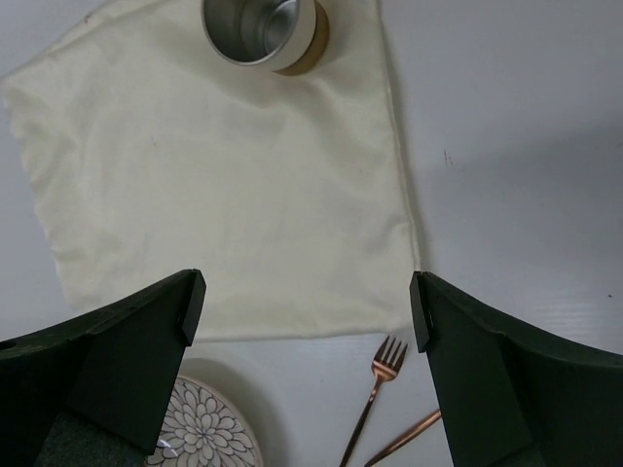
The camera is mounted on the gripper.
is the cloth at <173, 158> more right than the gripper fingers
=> no
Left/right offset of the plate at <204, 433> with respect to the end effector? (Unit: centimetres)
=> 13.9 cm to the left to line up with the plate at <204, 433>.
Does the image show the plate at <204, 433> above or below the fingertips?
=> The plate at <204, 433> appears below the fingertips in the image.
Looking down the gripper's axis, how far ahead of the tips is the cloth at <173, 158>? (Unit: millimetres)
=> Looks like 234 mm.
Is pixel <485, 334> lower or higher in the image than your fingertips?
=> Pixel <485, 334> is lower in the image.
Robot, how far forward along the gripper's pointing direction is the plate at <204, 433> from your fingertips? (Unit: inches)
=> Something like 1.1 in.
